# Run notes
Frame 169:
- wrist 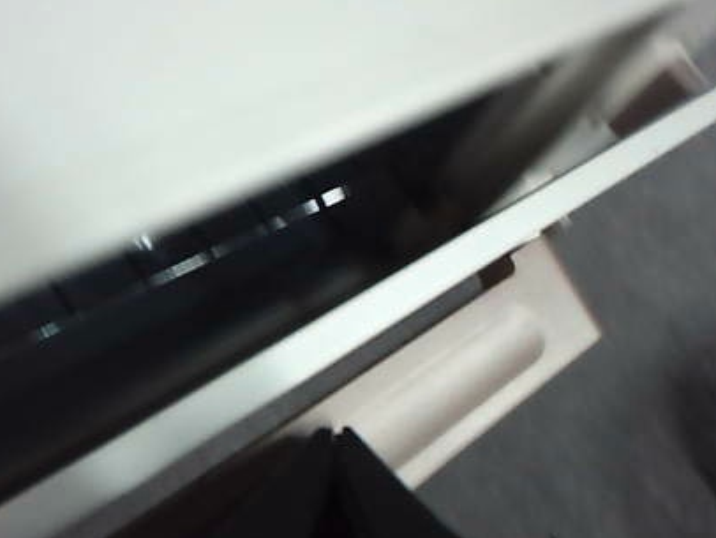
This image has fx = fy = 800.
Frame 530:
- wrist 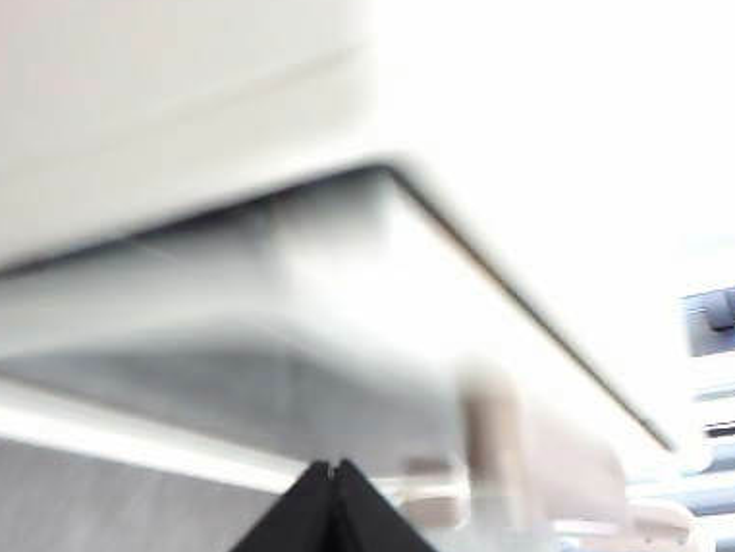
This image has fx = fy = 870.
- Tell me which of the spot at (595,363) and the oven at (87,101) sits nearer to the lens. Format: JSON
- {"value": "oven at (87,101)"}
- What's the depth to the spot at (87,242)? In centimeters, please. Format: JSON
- {"value_cm": 13.5}
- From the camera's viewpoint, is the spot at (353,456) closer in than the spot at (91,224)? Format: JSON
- {"value": false}
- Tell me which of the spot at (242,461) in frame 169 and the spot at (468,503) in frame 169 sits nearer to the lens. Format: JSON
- {"value": "spot at (242,461) in frame 169"}
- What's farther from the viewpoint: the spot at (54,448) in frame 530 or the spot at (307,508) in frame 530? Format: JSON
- {"value": "spot at (54,448) in frame 530"}
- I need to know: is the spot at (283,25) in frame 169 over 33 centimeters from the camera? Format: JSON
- {"value": false}
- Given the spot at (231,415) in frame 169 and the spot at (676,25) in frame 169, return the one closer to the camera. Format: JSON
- {"value": "spot at (231,415) in frame 169"}
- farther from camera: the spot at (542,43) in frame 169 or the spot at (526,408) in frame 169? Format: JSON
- {"value": "spot at (526,408) in frame 169"}
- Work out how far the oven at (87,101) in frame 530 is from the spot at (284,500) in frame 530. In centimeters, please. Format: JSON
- {"value_cm": 7.0}
